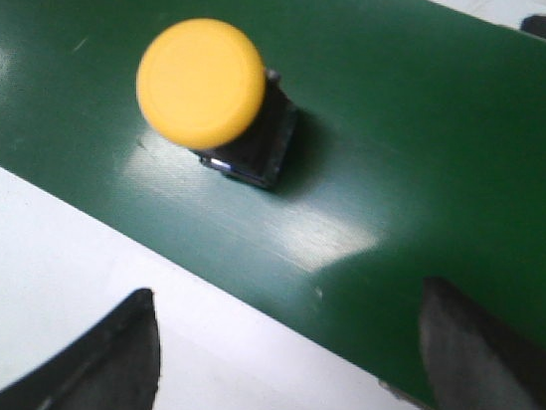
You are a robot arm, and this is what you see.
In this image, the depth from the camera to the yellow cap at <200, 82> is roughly 4.9 inches.
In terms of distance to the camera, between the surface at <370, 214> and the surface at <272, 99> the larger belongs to the surface at <370, 214>.
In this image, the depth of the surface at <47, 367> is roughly 3.3 inches.
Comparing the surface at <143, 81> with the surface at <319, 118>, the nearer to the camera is the surface at <143, 81>.
